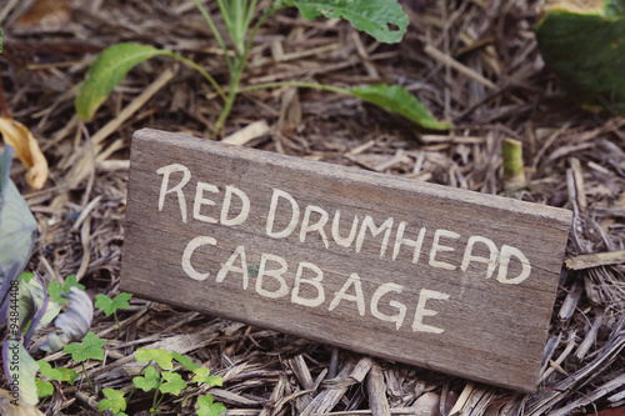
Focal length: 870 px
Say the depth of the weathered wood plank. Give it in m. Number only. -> 0.501
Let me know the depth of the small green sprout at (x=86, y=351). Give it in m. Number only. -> 0.481
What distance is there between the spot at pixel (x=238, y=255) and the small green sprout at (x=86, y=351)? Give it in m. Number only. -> 0.100
